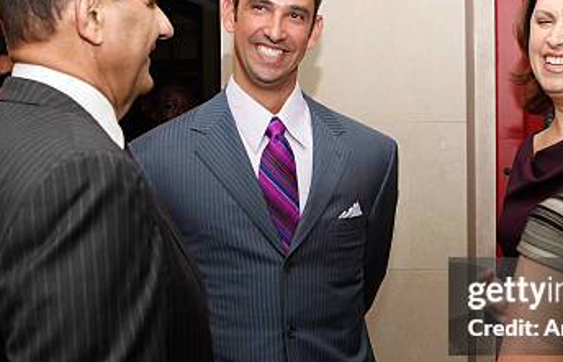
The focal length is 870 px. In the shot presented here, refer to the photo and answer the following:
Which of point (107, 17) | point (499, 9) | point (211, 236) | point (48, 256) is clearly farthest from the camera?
point (499, 9)

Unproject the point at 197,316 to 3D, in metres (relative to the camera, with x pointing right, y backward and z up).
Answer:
(-0.10, -1.02, -0.16)

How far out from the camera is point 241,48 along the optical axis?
1.86 m

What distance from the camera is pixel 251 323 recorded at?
1.63 meters

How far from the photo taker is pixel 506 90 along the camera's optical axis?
226 cm

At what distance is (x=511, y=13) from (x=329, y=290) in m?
0.98

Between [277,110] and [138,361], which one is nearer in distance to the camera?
[138,361]

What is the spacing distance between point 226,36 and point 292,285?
3.70 ft

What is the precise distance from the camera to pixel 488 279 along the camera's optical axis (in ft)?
7.88

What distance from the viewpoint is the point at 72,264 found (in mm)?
862

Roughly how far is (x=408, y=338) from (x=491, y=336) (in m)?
0.23

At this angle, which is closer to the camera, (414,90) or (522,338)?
(522,338)

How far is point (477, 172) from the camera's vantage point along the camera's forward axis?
2.32m

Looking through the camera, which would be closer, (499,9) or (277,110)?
(277,110)

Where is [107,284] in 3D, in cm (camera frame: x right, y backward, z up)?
(-17, -87, -10)

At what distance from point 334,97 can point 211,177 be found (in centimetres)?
86

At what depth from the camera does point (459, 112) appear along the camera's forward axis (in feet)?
7.62

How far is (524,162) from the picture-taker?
2.03 metres

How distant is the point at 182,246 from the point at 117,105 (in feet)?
0.74

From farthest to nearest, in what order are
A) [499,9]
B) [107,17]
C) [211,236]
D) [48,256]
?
[499,9] → [211,236] → [107,17] → [48,256]

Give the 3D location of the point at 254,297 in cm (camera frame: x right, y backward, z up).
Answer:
(-5, -163, -22)

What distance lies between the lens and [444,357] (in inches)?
94.0

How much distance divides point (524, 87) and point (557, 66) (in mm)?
260
